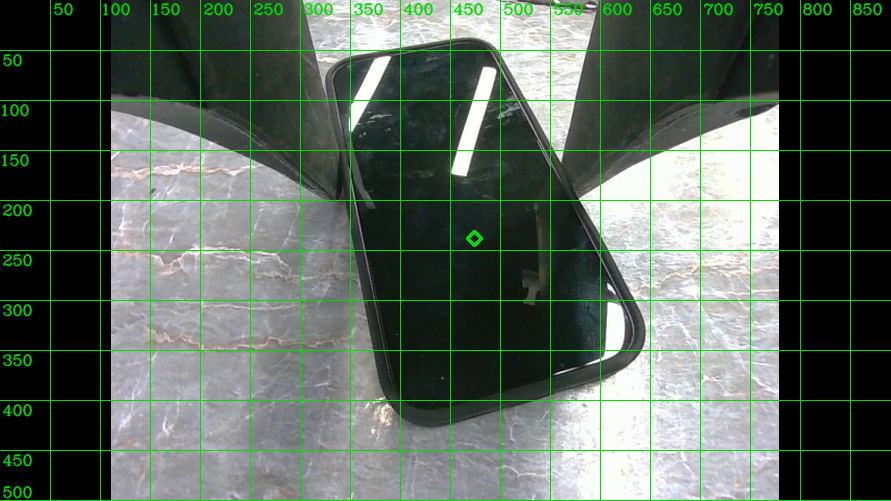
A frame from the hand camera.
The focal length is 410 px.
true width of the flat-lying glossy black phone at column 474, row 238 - 0.08 m.
